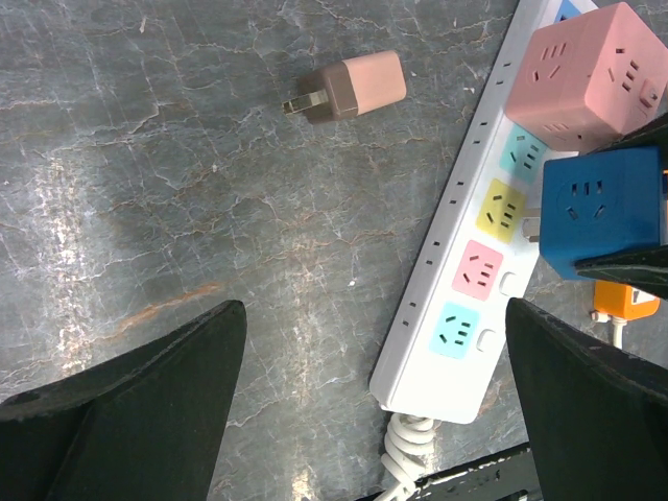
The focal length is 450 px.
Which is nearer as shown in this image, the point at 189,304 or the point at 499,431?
the point at 189,304

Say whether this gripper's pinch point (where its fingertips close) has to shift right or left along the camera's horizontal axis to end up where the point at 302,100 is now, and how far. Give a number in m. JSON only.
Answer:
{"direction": "left", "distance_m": 0.029}

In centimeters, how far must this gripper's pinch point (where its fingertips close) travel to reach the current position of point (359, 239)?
13.7

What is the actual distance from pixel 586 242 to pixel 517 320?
0.12m

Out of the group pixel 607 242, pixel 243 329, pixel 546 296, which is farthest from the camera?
pixel 546 296

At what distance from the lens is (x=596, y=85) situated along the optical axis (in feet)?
0.72

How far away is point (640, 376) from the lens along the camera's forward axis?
7.7cm

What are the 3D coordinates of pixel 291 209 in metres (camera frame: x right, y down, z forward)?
(-0.024, -0.024, 0.264)

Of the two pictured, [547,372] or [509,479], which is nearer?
[547,372]

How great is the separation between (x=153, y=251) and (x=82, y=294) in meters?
0.04

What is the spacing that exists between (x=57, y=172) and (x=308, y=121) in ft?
0.41

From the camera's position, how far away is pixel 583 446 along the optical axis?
0.283 feet

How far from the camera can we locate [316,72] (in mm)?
224

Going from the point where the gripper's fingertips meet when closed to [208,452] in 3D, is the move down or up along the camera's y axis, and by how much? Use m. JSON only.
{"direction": "down", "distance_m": 0.033}

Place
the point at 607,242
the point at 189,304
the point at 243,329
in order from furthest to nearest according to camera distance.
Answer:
the point at 189,304 → the point at 607,242 → the point at 243,329

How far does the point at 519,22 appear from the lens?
0.941ft

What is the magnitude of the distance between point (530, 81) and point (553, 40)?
0.03 meters

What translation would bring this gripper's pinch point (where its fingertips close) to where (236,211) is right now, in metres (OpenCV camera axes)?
(-0.066, -0.040, 0.104)

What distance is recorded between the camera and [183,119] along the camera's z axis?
9.23 inches

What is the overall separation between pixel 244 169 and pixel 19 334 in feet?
0.43

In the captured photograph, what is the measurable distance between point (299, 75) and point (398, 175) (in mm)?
85

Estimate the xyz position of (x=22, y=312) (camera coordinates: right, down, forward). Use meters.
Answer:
(-0.144, 0.029, 0.224)

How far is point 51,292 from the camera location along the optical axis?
22.7cm

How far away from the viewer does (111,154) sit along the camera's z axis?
22.6 centimetres

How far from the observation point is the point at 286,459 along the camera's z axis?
29.2 centimetres

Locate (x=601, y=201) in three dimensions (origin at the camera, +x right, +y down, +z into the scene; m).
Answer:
(0.141, -0.026, 0.223)

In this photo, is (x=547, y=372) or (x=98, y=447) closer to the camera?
(x=98, y=447)
